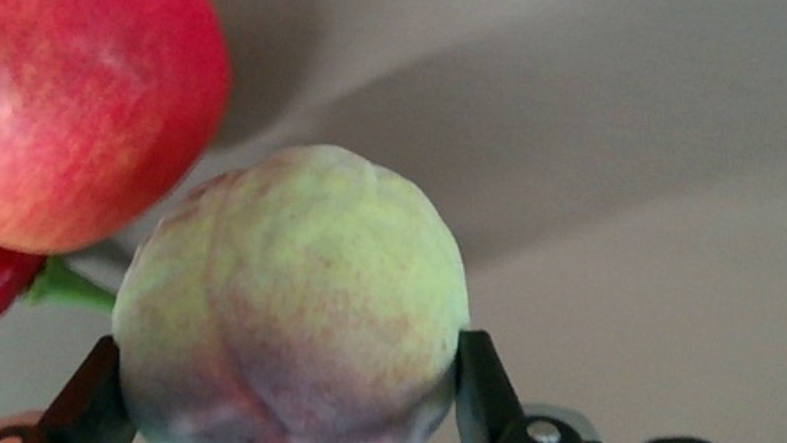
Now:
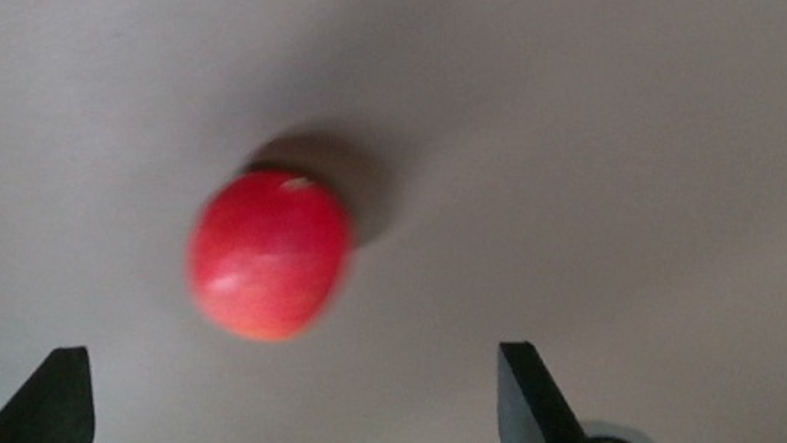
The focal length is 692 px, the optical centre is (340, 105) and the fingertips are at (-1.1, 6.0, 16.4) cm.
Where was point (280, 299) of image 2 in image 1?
[77, 142]
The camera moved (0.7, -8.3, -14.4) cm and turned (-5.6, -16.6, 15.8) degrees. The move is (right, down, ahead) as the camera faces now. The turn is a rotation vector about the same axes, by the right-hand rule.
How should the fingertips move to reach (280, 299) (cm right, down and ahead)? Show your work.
Same point in image 1: (77, 142)
Lens distortion: small
Without the rotation = (77, 142) rotated by (5.6, 16.6, -15.8) degrees = (297, 114)
Parallax in y = 114 - 299 = -185 px
Pixels from centre = 114 - 105 = 9 px
Depth = (focal length * move down - pixels from centre * move ahead) / parallax = (692 * (-8.3) - 9 * (-14.4)) / (-185) = (-5743.6 - (-129.6)) / (-185) = -5614 / (-185) = 30.3 cm
Right of the camera = (x - centre x) * depth / focal length = (280 - 340) * 30.3 / 692 = -2.6 cm
Down from the camera = (y - centre y) * depth / focal length = (299 - 105) * 30.3 / 692 = 8.5 cm
From the fingertips = (right, down, depth) - fingertips = (-2.6, 8.5, 30.3) - (-1.1, 6.0, 16.4) = (-1.5, 2.5, 13.9) cm
Is that point where the fingertips would close? no
